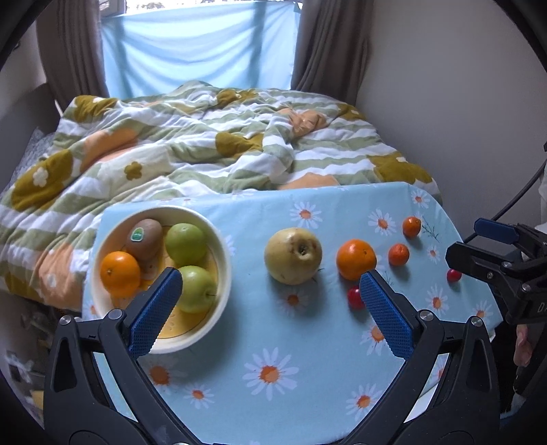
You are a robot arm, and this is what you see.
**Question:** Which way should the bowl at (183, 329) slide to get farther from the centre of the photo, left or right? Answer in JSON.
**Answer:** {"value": "left"}

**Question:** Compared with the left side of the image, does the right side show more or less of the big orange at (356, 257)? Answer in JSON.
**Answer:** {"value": "more"}

